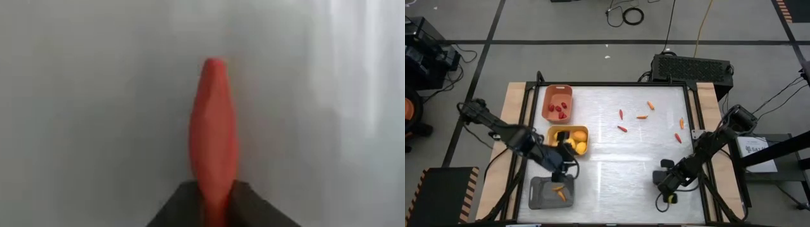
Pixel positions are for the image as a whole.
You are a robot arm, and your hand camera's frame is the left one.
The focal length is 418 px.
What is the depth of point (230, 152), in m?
0.098
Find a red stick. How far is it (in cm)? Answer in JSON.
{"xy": [212, 129], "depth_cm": 9.7}
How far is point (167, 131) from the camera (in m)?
0.111
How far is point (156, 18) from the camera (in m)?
0.107
